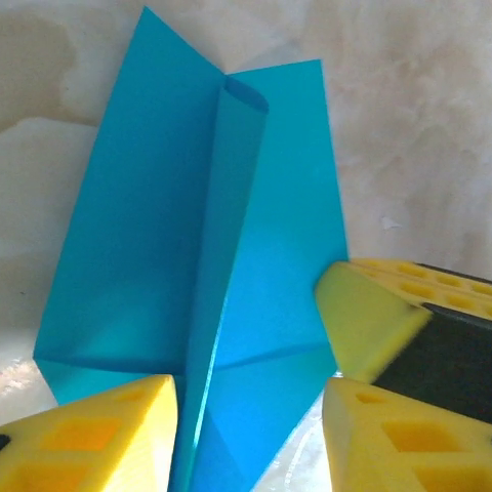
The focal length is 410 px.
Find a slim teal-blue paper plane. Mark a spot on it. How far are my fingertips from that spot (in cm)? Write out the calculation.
Where the fingertips would meet: at (249, 396), depth: about 9.4 cm
Slim teal-blue paper plane: at (165, 240), depth: about 12.2 cm
Ahead = object depth - fingertip depth = 12.2 - 9.4 = 2.8 cm
Right of the fingertips: about -2.5 cm
Down from the fingertips: about -3.7 cm
Straight-line distance = sqrt(ahead^2 + right^2 + down^2) = sqrt(2.8^2 + (-2.5)^2 + (-3.7)^2) = 5.3 cm
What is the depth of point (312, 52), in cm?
14.4
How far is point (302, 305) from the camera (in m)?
0.14
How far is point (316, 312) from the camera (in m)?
0.14
